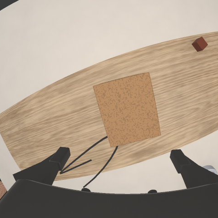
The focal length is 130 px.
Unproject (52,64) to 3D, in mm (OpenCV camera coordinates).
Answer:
(-110, -84, 232)

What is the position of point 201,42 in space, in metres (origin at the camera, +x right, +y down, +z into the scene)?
(0.166, -0.121, 0.181)

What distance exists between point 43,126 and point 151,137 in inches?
8.62

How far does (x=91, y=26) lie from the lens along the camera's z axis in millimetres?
211

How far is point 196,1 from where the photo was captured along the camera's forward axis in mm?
174

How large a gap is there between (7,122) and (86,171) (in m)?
0.231

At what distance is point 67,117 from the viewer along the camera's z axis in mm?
253

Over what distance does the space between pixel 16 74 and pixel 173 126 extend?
1.151 ft

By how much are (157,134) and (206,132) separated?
0.561 feet

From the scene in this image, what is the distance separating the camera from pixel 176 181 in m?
0.274

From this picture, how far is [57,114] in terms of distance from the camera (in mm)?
254

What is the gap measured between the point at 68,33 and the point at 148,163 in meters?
0.308

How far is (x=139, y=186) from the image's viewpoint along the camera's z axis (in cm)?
28.3

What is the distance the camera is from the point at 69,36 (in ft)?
0.714

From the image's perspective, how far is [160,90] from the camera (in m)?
0.228

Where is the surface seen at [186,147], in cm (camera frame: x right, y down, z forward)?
(16.9, 8.3, 25.0)

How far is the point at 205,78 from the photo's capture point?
0.701 feet
